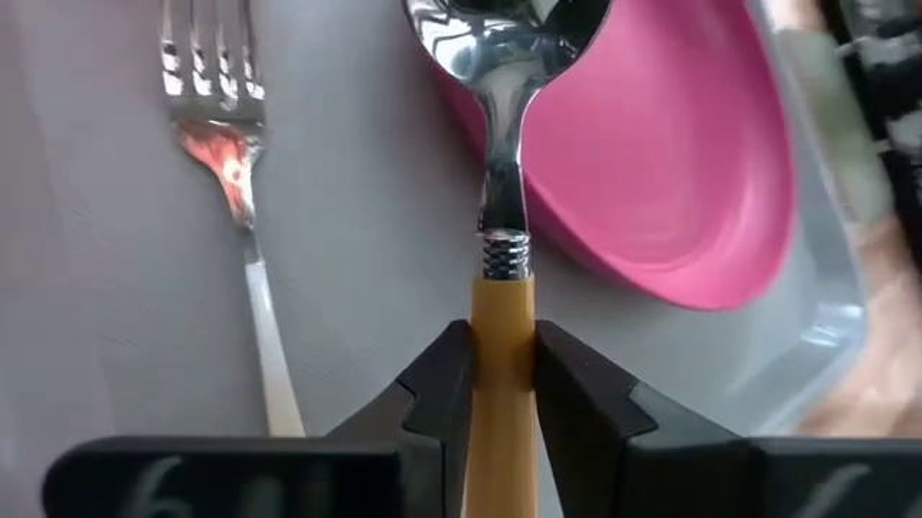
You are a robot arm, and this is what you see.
> Where do I need to move, side to side and up and down, to be pointing at the fork in cm? No need to be exact.
left 9 cm, up 6 cm
> Camera-to-spoon range in cm? No need to be exact.
10 cm
> Along the direction of approach, how far does the fork lie ahead of the tips in cm? No need to be exact.
5 cm
> Along the viewing direction, how far away is the yellow handle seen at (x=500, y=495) in cm? No need to be exact.
9 cm
> To aim at the yellow handle, where should the TCP go, across and up or down in cm? No need to be exact.
left 0 cm, down 2 cm
